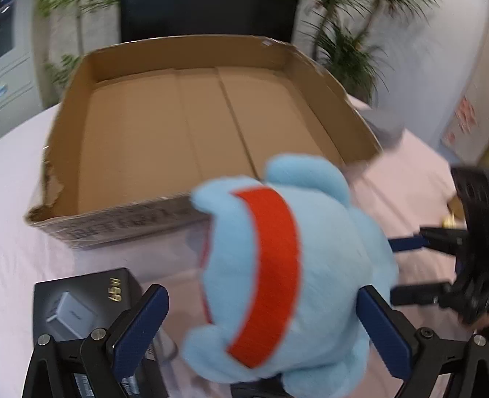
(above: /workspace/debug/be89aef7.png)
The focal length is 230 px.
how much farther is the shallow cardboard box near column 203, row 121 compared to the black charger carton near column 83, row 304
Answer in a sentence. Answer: The depth offset of the shallow cardboard box near column 203, row 121 relative to the black charger carton near column 83, row 304 is 20.4 cm.
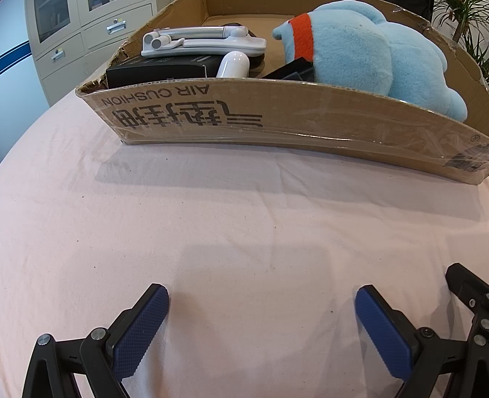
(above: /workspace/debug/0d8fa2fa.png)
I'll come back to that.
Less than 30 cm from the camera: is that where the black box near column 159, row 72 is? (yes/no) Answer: yes
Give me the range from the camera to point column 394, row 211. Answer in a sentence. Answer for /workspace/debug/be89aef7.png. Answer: The camera depth at point column 394, row 211 is 26.0 cm.
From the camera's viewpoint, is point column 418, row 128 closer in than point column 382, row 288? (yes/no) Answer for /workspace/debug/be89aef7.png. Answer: no
